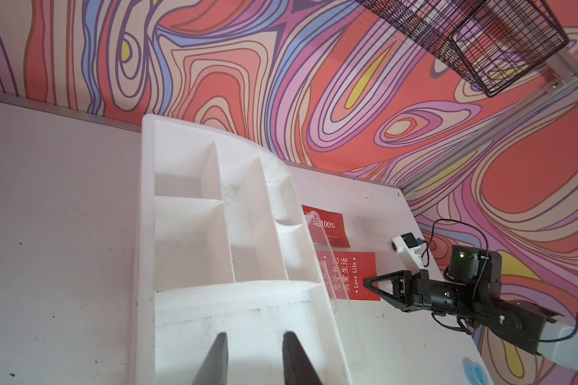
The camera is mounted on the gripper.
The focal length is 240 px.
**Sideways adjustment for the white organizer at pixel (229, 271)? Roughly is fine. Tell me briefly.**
2 cm left, more or less.

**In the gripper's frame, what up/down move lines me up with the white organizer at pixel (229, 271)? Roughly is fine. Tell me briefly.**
You'd move 3 cm down.

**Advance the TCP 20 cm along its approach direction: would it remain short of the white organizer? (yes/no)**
No.

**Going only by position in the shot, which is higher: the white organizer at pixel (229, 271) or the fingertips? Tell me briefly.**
The white organizer at pixel (229, 271) is higher in the shot.

